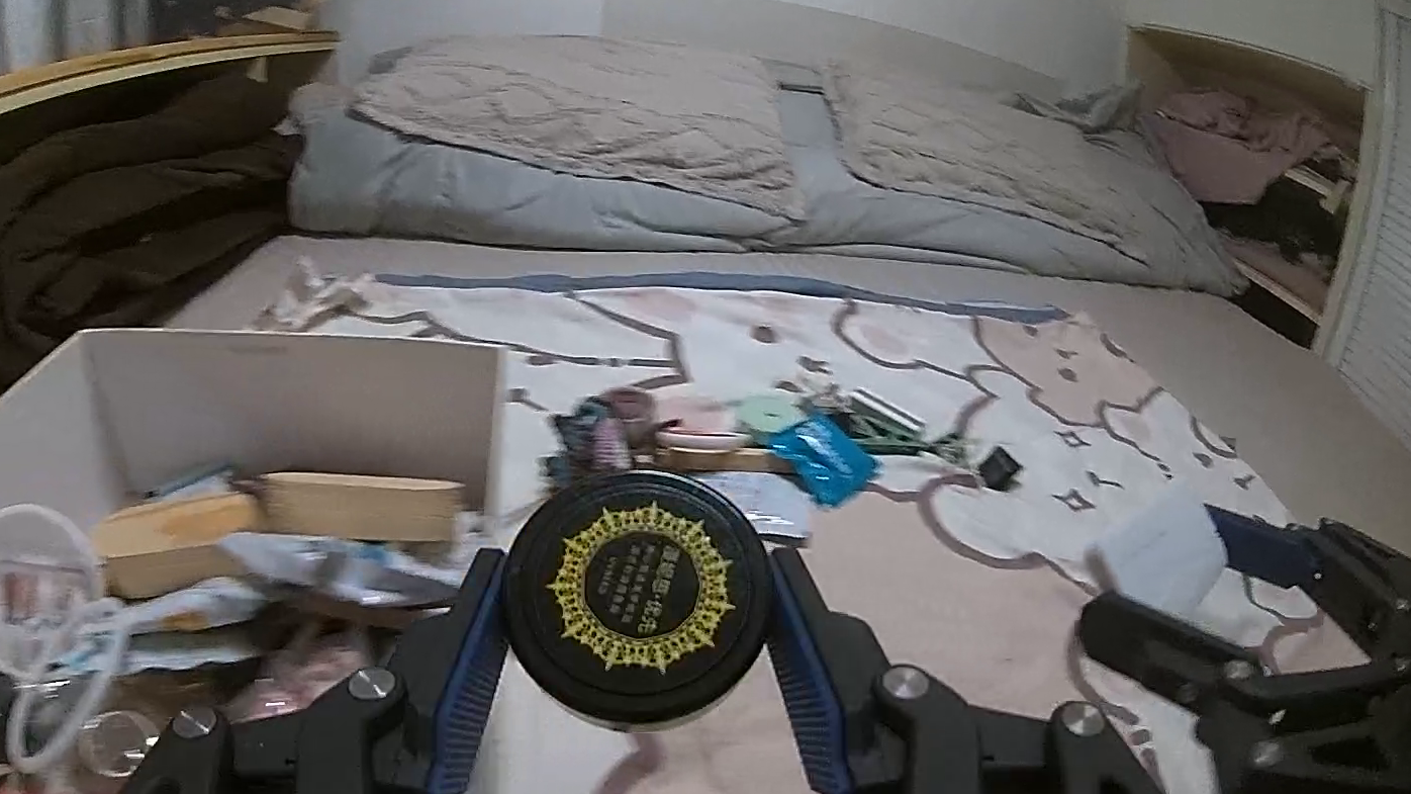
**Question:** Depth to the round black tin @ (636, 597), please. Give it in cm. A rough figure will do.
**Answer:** approx. 10 centimetres

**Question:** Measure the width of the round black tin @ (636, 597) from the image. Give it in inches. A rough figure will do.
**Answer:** approx. 2 inches

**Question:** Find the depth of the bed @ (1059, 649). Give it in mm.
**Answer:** approx. 262 millimetres

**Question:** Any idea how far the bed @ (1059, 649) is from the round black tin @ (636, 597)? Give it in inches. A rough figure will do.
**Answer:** approx. 12 inches

